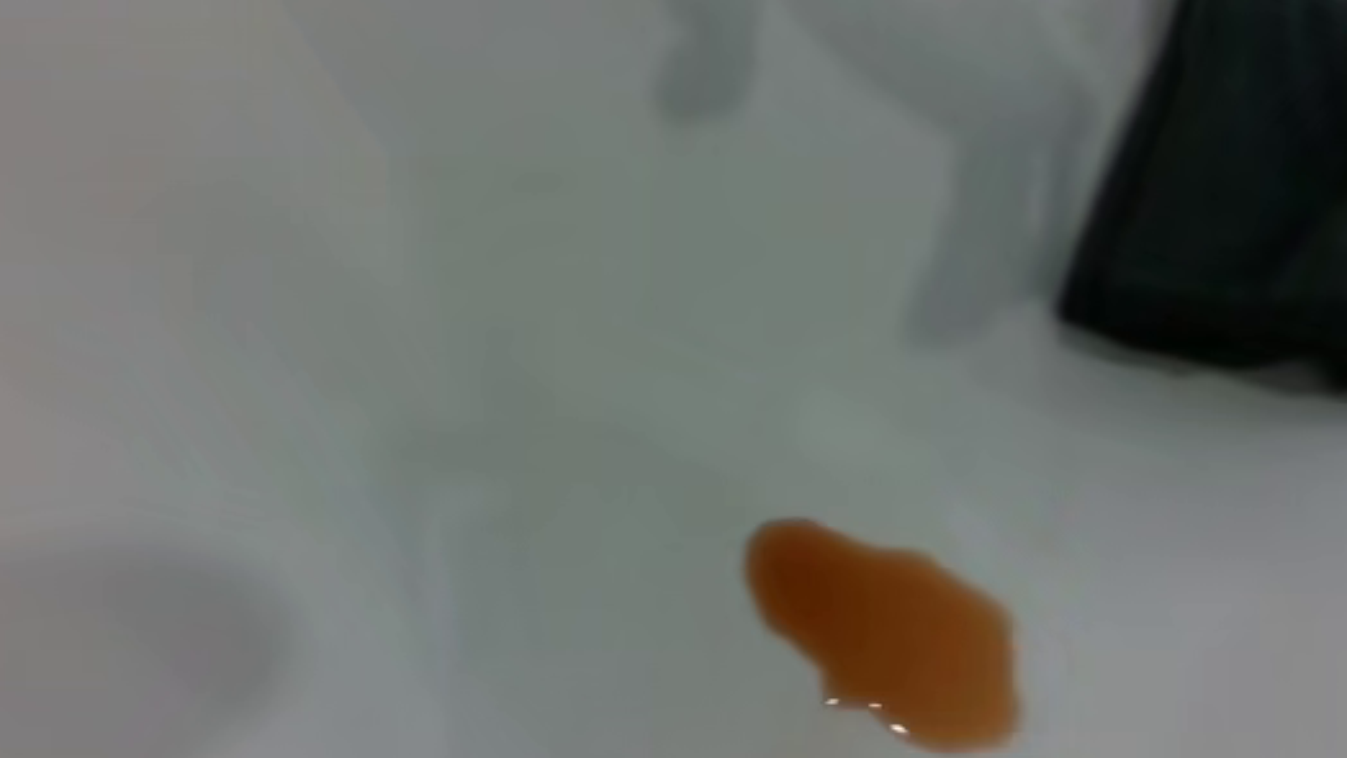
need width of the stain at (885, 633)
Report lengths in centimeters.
3.1 cm, roughly.
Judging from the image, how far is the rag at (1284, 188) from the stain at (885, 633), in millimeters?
Estimated: 116 mm.
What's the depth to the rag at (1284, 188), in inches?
I'd estimate 11.9 in.
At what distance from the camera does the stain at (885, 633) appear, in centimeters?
Somewhere near 28.1 cm.
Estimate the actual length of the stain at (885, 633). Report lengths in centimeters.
Maybe 5.5 cm.
